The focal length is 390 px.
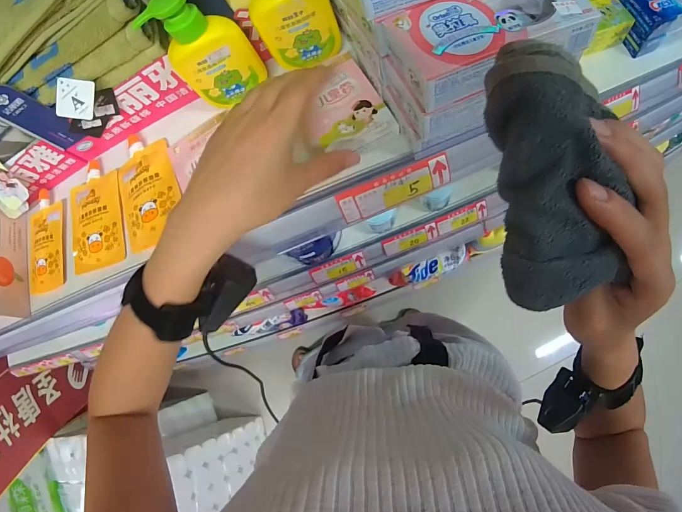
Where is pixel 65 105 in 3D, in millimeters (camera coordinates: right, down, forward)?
(-250, -139, 272)

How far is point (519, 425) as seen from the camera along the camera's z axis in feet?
1.040

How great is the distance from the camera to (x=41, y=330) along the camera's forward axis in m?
0.379

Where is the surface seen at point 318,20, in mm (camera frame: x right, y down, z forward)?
(-11, -198, 286)

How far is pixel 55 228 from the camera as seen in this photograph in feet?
1.208

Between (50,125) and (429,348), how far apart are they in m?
0.483

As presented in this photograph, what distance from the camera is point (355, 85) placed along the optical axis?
12.54 inches

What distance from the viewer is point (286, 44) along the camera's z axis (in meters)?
0.301

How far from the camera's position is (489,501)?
18.6 cm

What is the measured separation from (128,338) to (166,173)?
0.174 m

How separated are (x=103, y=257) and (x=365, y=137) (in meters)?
0.290

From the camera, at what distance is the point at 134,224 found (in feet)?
1.134

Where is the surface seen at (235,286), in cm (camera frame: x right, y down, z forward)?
(-8.1, 2.4, 29.2)

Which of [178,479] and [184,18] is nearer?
[184,18]

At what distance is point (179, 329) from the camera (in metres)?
0.260

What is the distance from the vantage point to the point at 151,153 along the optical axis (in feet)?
1.168

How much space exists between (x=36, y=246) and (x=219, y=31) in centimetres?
34.7

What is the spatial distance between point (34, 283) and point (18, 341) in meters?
0.121

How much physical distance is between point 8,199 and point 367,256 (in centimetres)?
52.0
